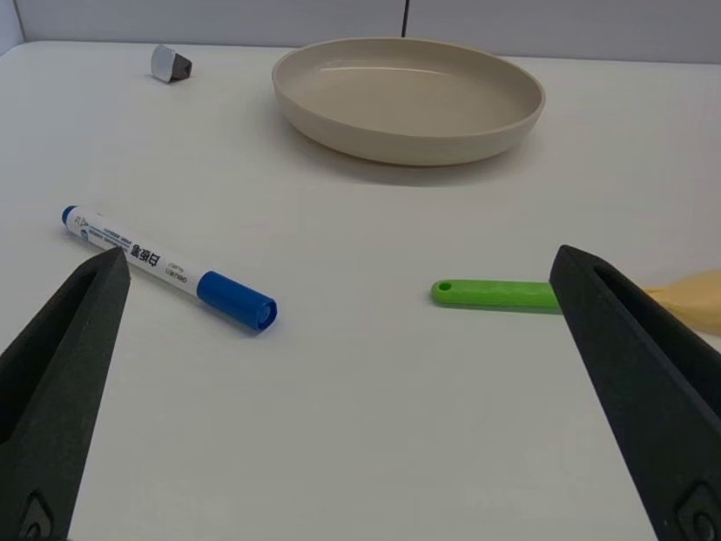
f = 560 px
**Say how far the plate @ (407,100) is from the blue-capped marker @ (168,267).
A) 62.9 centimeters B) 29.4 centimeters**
B) 29.4 centimeters

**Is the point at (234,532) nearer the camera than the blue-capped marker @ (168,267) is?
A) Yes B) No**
A) Yes

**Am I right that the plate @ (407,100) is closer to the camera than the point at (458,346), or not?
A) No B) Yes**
A) No

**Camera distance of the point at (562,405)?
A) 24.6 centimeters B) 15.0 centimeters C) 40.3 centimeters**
A) 24.6 centimeters

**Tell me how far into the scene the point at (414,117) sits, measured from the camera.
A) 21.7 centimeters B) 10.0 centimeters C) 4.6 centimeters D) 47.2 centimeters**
D) 47.2 centimeters

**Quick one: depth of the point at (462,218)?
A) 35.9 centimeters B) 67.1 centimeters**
A) 35.9 centimeters

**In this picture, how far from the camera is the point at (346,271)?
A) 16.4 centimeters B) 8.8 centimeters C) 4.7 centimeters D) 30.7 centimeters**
D) 30.7 centimeters

